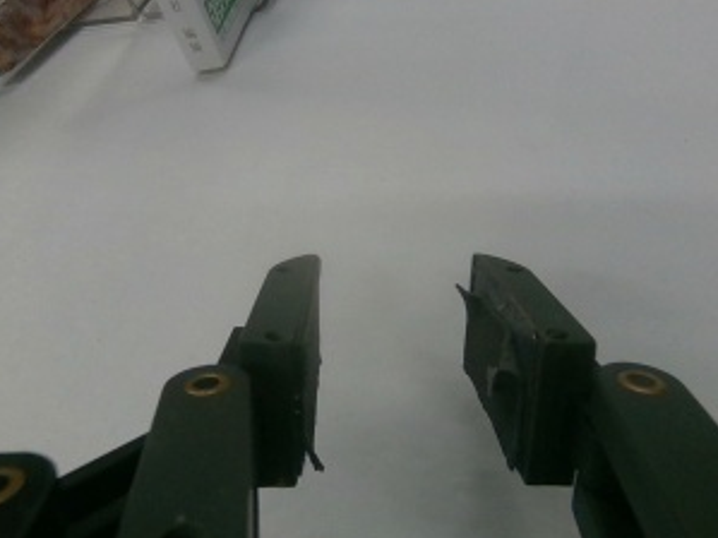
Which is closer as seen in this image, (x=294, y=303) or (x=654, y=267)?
(x=294, y=303)

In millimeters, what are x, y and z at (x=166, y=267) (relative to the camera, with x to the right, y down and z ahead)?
(-64, 0, 171)

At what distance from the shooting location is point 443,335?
0.134 metres

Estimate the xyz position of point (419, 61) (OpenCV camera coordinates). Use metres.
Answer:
(0.023, -0.079, 0.198)

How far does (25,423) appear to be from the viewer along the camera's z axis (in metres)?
0.150

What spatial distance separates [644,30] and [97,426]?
21.3 centimetres

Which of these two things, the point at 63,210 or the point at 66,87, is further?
the point at 66,87

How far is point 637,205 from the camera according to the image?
0.141 m

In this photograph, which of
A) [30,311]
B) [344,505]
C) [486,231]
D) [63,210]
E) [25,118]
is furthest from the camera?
[25,118]

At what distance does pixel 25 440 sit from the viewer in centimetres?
14.6

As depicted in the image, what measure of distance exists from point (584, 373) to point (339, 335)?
3.08 inches

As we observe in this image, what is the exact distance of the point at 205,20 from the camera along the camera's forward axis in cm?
20.6

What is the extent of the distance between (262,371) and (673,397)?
54 mm

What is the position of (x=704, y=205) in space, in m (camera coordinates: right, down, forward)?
(0.089, -0.016, 0.136)

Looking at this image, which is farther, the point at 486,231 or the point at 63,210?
the point at 63,210

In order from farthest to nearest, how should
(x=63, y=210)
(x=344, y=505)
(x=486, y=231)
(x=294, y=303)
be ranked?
(x=63, y=210)
(x=486, y=231)
(x=344, y=505)
(x=294, y=303)

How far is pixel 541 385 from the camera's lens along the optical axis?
0.237 ft

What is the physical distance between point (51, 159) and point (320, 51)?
0.415 ft

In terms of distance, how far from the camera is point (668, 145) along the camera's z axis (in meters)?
0.149

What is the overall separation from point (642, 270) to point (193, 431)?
115 mm

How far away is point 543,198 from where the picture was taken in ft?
0.490

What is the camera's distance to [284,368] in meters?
0.075

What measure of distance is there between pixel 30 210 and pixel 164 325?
3.89 inches
